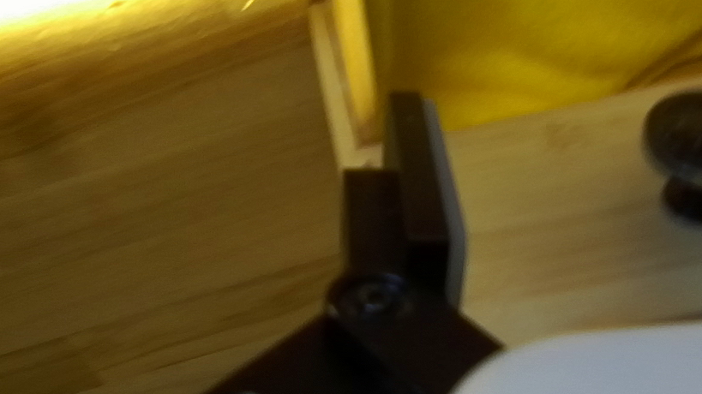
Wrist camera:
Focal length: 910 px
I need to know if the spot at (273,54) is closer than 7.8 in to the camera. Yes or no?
No
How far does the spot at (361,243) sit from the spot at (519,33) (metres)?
~0.199 m
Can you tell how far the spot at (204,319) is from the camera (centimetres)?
Close to 43.2 cm.
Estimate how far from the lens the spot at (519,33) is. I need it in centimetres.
Maybe 30.0 cm.
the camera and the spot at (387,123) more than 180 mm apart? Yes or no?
No
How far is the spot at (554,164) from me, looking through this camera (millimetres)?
It's about 233 mm away.
